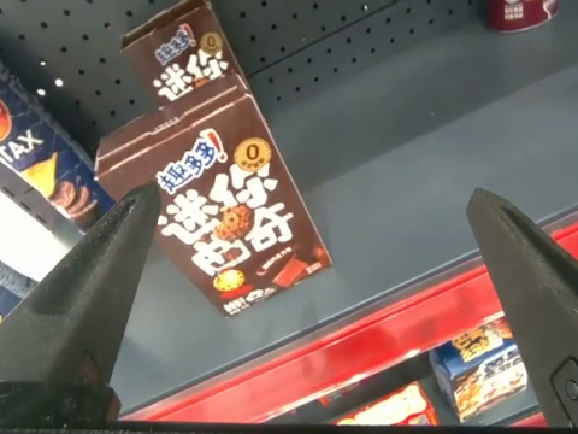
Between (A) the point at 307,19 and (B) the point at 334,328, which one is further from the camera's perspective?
(A) the point at 307,19

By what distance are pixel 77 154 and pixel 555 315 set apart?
1.404ft

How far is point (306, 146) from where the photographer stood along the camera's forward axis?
42.2 centimetres

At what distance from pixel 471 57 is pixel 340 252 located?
10.74 inches

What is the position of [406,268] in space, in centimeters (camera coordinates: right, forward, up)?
(8.4, 28.7, -3.6)

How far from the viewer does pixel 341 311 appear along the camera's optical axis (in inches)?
11.07

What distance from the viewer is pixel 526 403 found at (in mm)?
557

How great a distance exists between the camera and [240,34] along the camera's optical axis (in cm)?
42.2

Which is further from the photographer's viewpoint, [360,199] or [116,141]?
[360,199]

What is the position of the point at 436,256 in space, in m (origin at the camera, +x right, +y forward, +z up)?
(0.104, 0.285, -0.027)

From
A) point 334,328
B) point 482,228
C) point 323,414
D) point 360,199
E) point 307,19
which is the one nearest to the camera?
point 482,228

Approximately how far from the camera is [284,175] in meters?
0.239

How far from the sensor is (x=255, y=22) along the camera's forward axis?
16.54 inches

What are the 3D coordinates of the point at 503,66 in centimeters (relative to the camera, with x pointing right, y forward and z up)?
(21.2, 39.8, 14.9)

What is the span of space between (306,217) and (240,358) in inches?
4.45

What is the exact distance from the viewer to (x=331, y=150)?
40.4 cm

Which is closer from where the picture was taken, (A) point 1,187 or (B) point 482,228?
(B) point 482,228

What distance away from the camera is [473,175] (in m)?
0.322

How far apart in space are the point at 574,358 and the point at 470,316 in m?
0.213

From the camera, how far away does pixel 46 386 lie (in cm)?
6.4

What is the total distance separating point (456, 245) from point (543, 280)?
208 mm

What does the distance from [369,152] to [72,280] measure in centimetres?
33.0

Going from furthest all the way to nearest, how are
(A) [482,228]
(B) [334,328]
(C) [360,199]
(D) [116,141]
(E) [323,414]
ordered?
(E) [323,414] > (C) [360,199] > (B) [334,328] > (D) [116,141] > (A) [482,228]
